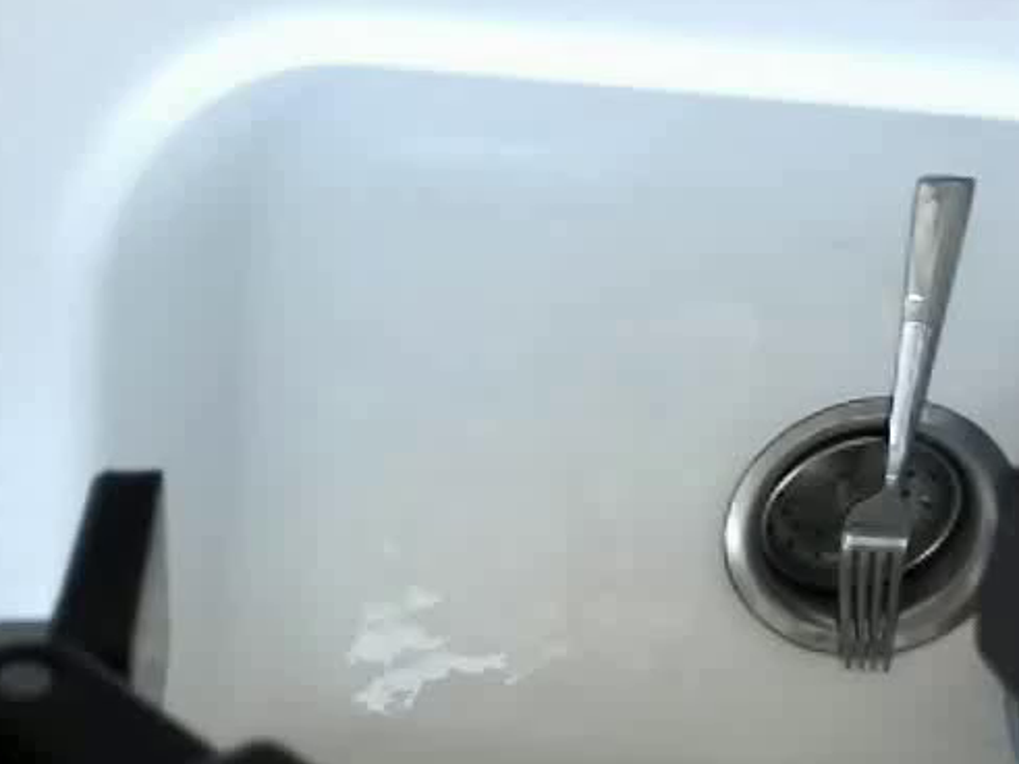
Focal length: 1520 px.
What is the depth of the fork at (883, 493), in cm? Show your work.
Actual size ≈ 19.7 cm
Opposite edges: (854, 666), (938, 177)
Size in pixels = √((938 − 854)² + (666 − 177)²) = 496 px
Distance = focal length × actual size ÷ size in pixels = 1520 × 19.7 ÷ 496 = 60.4 cm
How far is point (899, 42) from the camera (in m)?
0.34
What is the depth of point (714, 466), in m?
0.58
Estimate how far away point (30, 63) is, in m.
0.36
